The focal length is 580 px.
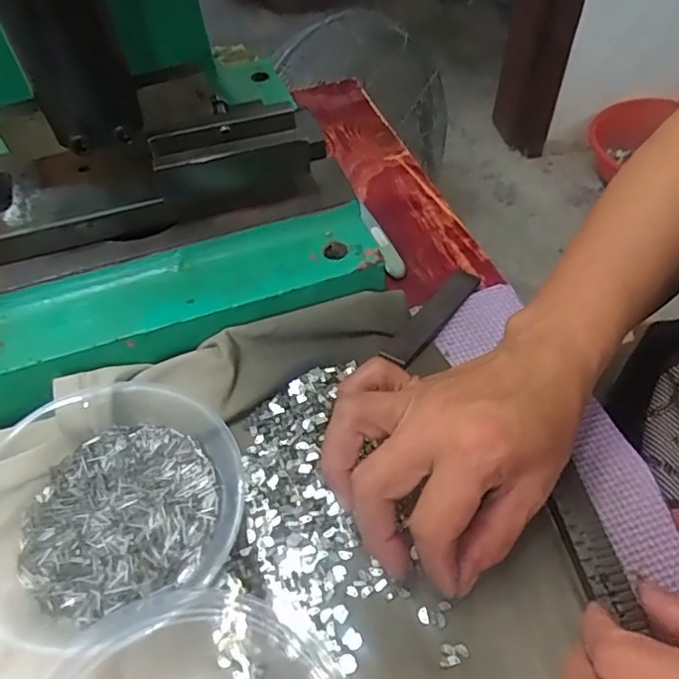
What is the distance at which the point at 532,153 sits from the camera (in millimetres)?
1665

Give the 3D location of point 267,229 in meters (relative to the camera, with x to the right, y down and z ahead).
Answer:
(-0.043, -0.066, 0.350)

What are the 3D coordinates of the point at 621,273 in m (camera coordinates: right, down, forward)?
(0.144, -0.034, 0.296)

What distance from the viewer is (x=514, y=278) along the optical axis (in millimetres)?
1405

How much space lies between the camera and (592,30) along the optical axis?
1.378 meters

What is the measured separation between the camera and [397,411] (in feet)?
0.843

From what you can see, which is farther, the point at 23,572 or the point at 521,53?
the point at 521,53

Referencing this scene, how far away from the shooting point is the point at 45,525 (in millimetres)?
276

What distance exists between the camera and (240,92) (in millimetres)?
456

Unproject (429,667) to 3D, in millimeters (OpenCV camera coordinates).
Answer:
(39, 142, 251)

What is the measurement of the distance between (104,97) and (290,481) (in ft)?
0.720

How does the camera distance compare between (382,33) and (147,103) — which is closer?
(147,103)

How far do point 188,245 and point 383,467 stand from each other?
18.0cm

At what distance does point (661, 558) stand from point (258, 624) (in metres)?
0.194

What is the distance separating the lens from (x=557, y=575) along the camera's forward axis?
279 millimetres

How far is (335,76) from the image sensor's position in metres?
1.088

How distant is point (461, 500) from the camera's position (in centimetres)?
23.3

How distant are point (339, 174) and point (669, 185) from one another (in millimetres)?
191

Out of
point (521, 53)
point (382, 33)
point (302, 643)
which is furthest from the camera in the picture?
point (521, 53)

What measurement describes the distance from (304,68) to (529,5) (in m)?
0.688

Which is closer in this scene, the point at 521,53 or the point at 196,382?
the point at 196,382

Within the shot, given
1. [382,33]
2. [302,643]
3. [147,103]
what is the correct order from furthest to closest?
[382,33]
[147,103]
[302,643]

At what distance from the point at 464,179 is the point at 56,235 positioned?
4.766ft
